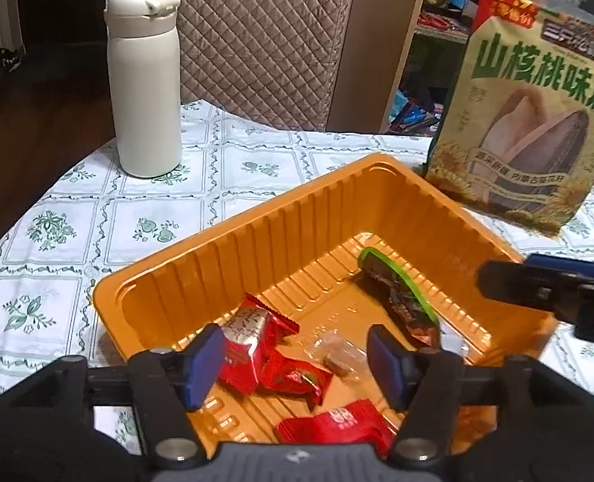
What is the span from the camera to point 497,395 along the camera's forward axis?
8.2 centimetres

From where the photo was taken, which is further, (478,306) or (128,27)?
(478,306)

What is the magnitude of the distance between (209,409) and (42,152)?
175.9 cm

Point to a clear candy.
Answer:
[341,352]

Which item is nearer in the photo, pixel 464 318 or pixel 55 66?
pixel 464 318

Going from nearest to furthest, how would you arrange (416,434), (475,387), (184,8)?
1. (416,434)
2. (475,387)
3. (184,8)

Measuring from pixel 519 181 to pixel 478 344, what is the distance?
0.187 metres

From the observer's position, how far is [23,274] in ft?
0.947

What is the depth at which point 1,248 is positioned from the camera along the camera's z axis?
0.303m

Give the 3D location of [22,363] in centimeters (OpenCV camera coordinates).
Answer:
(-20.0, 9.1, 23.9)

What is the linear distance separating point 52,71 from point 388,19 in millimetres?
2192

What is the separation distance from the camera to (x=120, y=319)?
212mm

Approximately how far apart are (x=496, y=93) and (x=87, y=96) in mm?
2125

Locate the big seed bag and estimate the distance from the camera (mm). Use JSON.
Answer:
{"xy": [543, 122], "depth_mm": 327}

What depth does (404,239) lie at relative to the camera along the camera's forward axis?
0.360 meters

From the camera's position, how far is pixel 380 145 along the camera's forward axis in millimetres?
492

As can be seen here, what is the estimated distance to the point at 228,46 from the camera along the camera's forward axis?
3.006ft

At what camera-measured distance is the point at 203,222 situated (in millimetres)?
357

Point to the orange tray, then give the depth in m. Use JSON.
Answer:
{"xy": [253, 237], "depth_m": 0.286}

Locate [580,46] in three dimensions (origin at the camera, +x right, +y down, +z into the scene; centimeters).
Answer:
(25.4, -17.2, 26.8)
